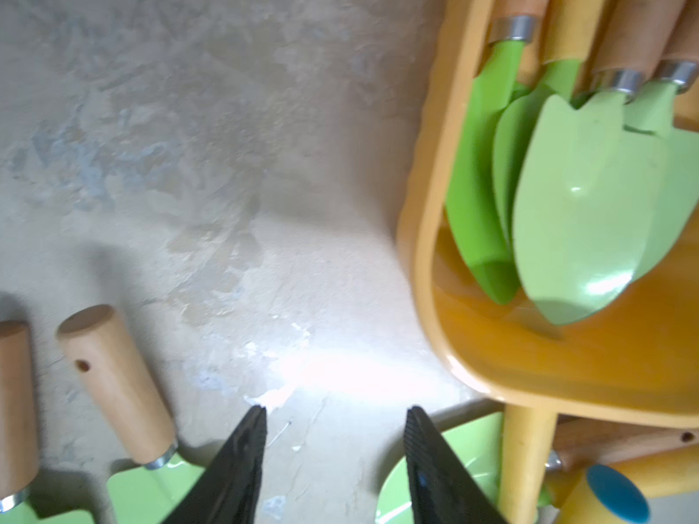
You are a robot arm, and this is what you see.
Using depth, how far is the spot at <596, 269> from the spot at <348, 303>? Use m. 0.124
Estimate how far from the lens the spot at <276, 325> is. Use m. 0.163
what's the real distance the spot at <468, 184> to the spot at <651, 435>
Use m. 0.162
